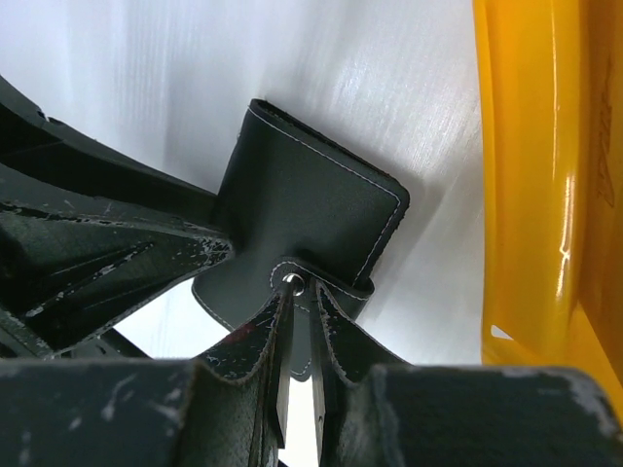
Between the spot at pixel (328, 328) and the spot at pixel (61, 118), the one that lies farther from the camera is the spot at pixel (61, 118).
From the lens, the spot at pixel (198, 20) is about 17.2cm away.
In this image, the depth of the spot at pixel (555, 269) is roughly 8.9cm.
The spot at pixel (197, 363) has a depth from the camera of 3.5cm.
